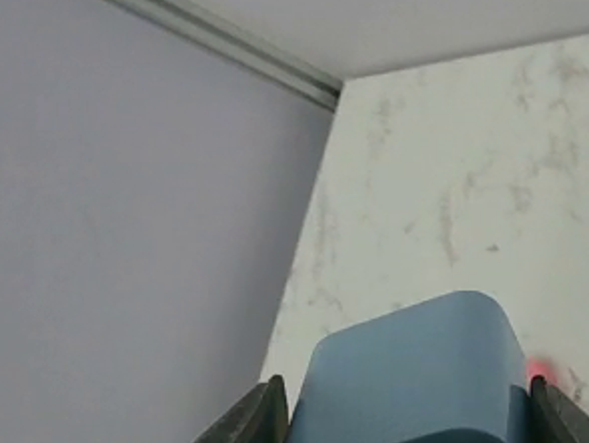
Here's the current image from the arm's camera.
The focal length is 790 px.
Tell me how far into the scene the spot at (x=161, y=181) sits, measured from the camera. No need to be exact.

Maybe 82 cm.

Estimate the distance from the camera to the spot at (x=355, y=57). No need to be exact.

Estimated at 80 cm.

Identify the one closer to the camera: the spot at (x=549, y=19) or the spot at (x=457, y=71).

Closer: the spot at (x=549, y=19)

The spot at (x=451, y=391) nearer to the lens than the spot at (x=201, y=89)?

yes

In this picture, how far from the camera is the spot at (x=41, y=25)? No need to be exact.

76 cm or so.

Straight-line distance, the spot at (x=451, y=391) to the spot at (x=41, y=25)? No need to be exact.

Best guess: 72 cm.

